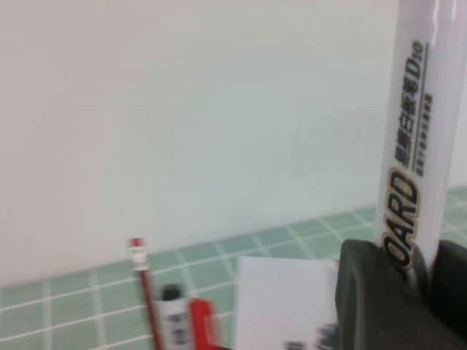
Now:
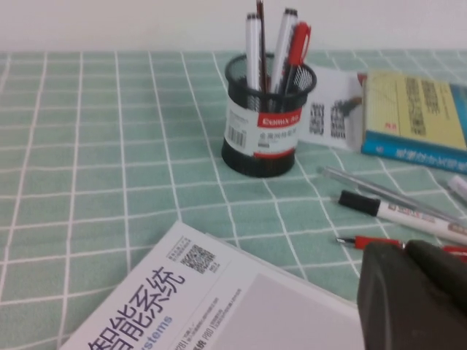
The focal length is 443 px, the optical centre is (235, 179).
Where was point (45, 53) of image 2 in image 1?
out of view
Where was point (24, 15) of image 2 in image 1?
out of view
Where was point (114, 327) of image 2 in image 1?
out of view
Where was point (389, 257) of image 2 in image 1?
on the gripper
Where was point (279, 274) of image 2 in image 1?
out of view
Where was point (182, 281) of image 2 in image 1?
out of view
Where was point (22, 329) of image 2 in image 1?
out of view
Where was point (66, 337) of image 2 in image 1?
out of view
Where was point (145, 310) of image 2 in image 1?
out of view
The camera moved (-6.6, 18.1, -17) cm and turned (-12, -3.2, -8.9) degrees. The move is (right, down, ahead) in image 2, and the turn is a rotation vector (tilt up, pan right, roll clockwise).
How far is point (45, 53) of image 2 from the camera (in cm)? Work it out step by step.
Match in image 1: out of view, so can't triangulate
Estimated depth ≈ 71.9 cm
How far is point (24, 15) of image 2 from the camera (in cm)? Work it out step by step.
Match in image 1: out of view, so can't triangulate
Estimated depth ≈ 67.6 cm
